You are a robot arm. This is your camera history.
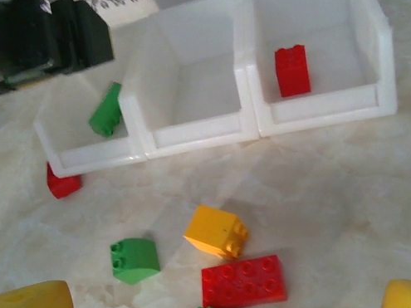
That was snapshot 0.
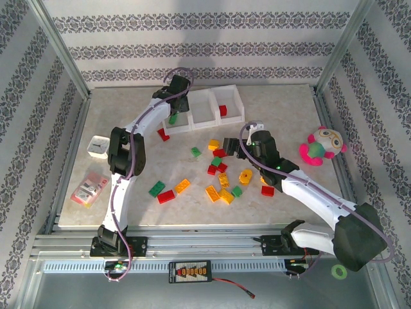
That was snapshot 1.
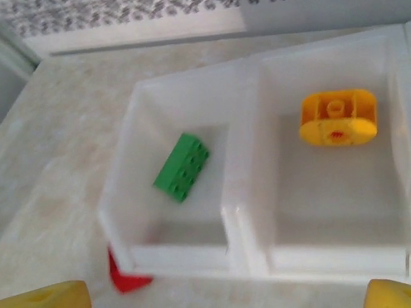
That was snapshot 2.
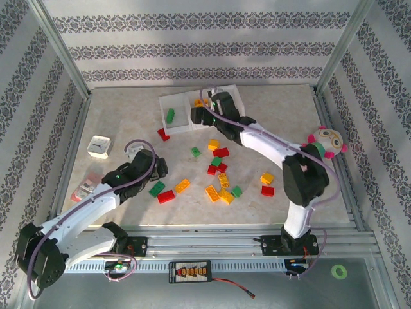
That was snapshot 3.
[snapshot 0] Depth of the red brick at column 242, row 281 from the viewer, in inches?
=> about 9.5 inches
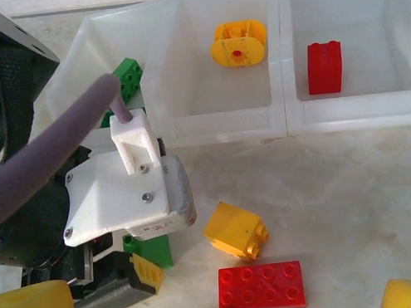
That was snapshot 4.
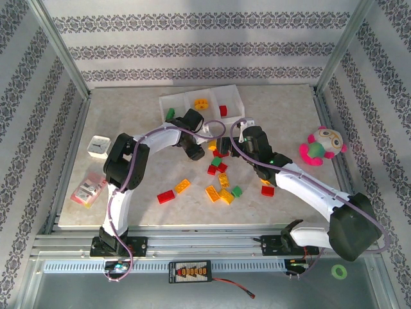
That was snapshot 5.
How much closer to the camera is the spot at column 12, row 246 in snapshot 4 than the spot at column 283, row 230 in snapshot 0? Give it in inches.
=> 3.7 inches
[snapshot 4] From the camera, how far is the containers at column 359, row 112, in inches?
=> about 10.6 inches
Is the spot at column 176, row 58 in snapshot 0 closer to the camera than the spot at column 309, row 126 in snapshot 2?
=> nope
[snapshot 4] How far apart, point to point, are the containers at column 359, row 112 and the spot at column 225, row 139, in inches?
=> about 4.7 inches
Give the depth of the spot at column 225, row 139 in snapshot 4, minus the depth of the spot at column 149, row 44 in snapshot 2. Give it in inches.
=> -8.1 inches
